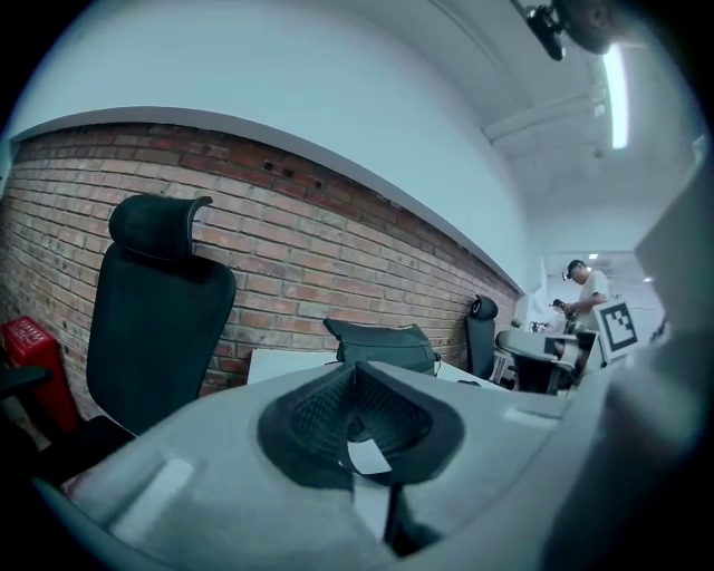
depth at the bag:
327 millimetres.
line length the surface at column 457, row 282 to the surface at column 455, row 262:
139 millimetres.
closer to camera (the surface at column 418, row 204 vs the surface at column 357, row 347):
The surface at column 357, row 347.
